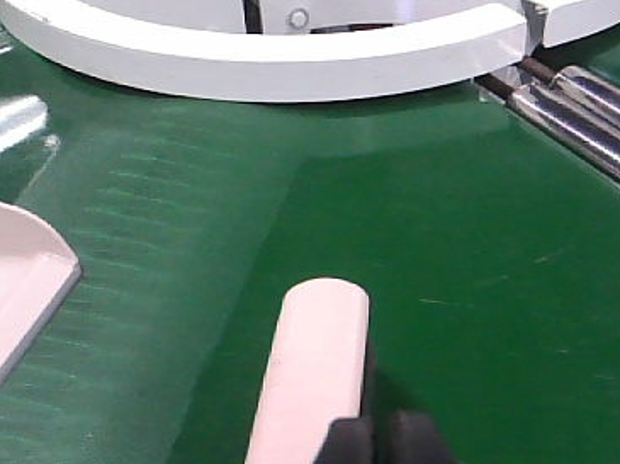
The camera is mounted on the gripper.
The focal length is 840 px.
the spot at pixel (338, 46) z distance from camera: 23.1 in
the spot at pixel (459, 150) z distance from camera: 21.6 in
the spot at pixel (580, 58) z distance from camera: 25.6 in
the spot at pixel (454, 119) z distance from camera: 22.8 in
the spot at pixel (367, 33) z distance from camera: 23.6 in
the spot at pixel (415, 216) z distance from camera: 19.4 in
